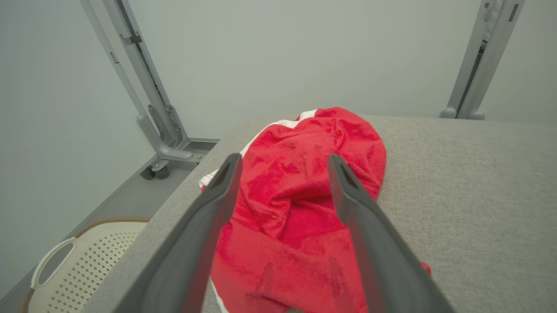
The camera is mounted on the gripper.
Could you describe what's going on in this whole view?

A crumpled red cloth item with white edging lies on a grey surface, with two dark gripper fingers reaching in from the bottom. A pale basket with holes sits at the lower left. Behind are plain pale panels and grey metal stands, one of them with casters.

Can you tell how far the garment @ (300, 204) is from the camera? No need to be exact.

Depth: 208 mm.

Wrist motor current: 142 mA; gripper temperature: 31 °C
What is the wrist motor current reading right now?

142 mA

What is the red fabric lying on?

The red fabric is lying on a flat grey surface.

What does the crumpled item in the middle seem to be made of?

It seems to be made of soft, slightly fuzzy fabric.

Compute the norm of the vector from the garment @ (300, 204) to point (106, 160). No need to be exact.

Approximately 754 mm.

